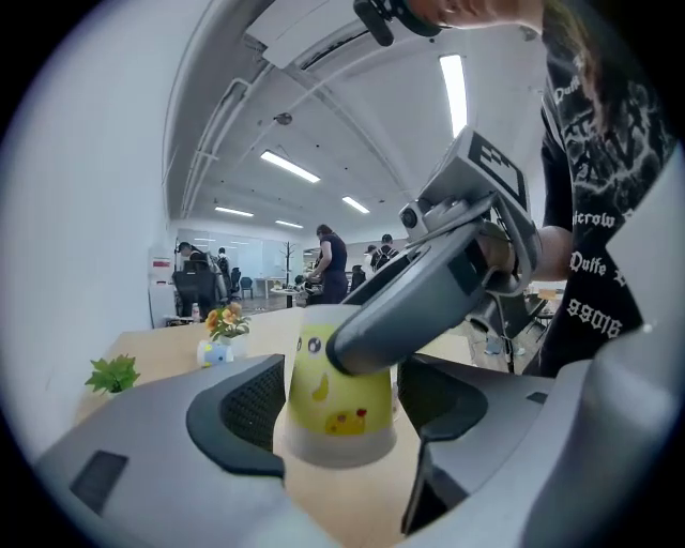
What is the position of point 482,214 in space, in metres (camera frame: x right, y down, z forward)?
(0.090, -0.039, 0.081)

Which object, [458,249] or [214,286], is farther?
[214,286]

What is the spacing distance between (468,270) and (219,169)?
5004mm

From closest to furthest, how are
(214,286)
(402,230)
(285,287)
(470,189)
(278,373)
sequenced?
(278,373) < (470,189) < (214,286) < (285,287) < (402,230)

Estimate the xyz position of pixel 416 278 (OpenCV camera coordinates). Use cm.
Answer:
(3.6, 0.2, 7.3)

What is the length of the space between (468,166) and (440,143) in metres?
3.865

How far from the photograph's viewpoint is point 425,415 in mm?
46

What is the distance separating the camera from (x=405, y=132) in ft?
7.400

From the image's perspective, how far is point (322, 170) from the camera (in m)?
3.764

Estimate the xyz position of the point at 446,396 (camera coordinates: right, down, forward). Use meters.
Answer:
(0.034, 0.039, 0.039)

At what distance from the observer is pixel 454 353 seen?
0.418 meters

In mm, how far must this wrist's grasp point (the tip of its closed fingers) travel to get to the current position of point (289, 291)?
2077

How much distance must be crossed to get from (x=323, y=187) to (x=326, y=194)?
0.383 m

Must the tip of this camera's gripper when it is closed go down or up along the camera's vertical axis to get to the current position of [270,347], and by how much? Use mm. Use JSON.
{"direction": "down", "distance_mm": 189}

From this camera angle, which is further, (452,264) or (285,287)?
(285,287)

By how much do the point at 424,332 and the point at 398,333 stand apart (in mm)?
13

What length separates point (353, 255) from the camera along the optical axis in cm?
586.3

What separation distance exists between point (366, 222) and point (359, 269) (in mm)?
2706

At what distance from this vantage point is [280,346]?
0.505 metres

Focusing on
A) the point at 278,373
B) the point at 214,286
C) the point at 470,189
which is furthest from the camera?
the point at 214,286

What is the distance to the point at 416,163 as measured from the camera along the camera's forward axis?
10.238 ft

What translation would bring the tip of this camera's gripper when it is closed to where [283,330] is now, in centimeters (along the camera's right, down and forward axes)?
(-26.5, 18.6, 54.7)

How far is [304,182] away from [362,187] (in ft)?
5.792

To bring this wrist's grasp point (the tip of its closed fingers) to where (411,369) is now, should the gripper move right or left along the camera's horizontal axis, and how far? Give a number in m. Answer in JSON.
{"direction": "right", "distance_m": 0.020}

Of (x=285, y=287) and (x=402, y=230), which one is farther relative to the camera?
(x=402, y=230)

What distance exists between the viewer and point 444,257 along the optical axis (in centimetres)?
7.3

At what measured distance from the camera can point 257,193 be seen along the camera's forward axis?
4.450m
